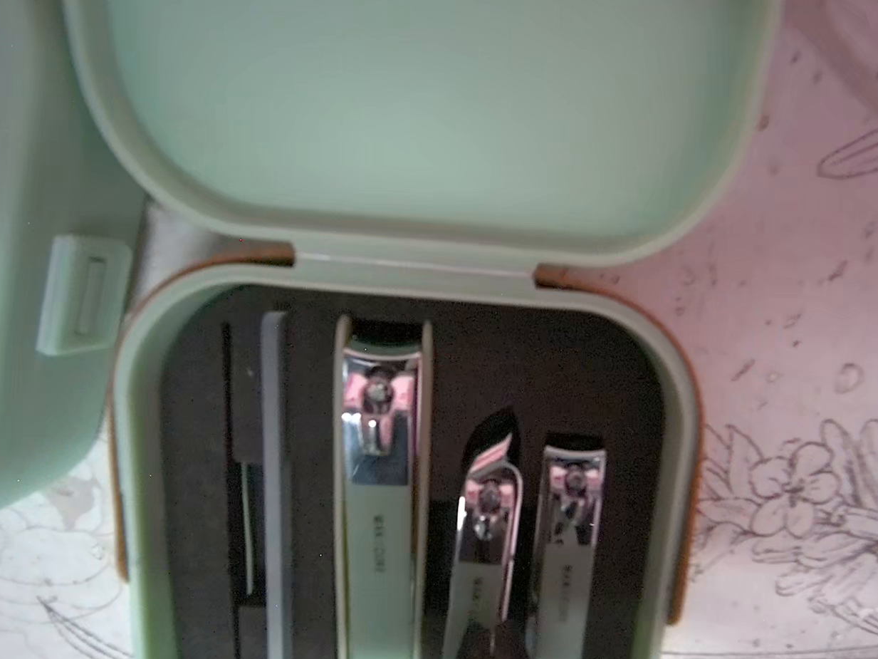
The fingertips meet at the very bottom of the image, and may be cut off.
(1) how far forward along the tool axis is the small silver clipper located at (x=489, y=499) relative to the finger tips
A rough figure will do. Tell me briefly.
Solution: The small silver clipper located at (x=489, y=499): 12 millimeters.
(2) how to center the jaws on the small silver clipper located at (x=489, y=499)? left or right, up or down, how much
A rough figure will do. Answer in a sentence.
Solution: Move the gripper 1 millimeter to the left and 26 millimeters up.
